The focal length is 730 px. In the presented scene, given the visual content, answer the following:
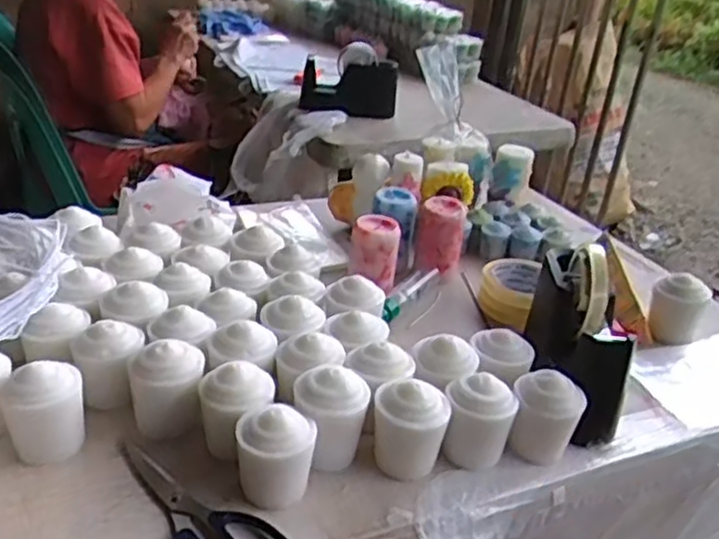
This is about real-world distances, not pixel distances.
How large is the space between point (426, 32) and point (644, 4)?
0.884m

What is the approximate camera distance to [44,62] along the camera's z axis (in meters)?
1.461

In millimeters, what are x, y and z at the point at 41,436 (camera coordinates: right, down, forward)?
(-237, 125, 542)

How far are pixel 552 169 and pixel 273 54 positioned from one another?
1.272 m

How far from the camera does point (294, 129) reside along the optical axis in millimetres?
1375

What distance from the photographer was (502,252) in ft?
3.055

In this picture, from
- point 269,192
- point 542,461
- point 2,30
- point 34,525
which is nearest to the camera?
point 34,525

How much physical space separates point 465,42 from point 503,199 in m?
0.903

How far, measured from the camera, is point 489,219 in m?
0.960

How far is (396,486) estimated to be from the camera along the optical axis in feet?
1.833

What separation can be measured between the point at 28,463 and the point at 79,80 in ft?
3.606

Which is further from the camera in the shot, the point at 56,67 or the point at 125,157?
the point at 125,157

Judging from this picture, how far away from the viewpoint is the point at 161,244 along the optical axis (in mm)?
767

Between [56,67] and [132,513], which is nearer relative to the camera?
[132,513]

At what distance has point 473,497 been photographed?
565 millimetres

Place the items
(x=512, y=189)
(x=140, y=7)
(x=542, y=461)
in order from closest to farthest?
(x=542, y=461) < (x=512, y=189) < (x=140, y=7)

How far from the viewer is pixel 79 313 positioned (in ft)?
2.059

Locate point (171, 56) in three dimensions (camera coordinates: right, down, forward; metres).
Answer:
(-0.430, -0.487, 1.667)

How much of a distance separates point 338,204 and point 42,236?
1.330 ft

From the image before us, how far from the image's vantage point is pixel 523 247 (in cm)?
92.9

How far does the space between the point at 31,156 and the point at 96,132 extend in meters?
0.152

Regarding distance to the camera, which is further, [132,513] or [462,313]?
[462,313]

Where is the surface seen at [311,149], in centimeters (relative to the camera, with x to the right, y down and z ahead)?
(-8.8, -22.0, 133.8)
